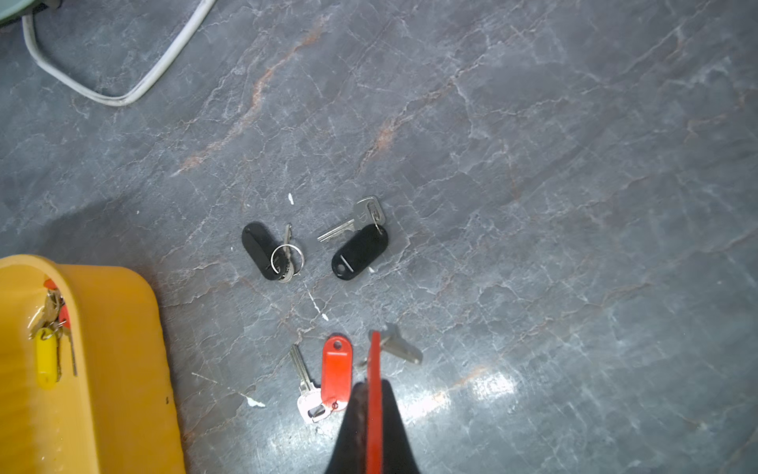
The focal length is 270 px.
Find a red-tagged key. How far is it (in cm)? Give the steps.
Position in the image: (338, 348)
Endpoints: (322, 372), (351, 373)
Apparent size = √((351 - 322)² + (373 - 372)²) = 29 px
Actual size ≈ 2.2 cm
Distance from the camera = focal length · actual size / apparent size = 270 · 2.2 / 29 = 20.5 cm
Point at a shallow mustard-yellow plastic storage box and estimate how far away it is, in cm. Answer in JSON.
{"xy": [98, 425], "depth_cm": 15.6}
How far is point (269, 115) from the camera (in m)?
0.218
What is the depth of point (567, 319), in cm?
17.4
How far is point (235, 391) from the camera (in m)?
0.210
